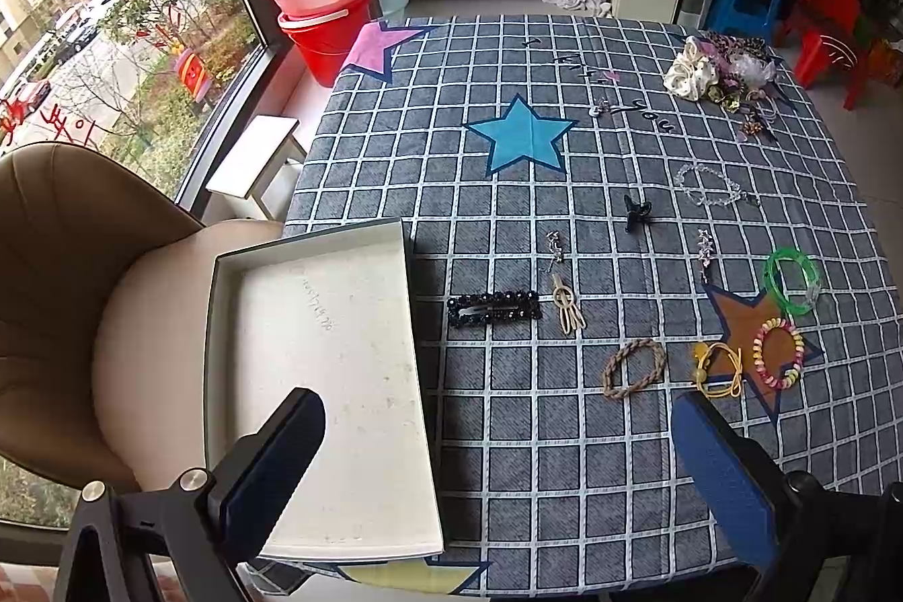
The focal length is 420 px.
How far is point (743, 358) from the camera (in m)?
0.341
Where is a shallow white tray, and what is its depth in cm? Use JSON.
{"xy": [330, 350], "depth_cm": 35.2}
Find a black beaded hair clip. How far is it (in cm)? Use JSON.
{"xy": [493, 309], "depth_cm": 36.8}
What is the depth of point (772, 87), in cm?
52.7
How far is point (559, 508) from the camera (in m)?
0.295
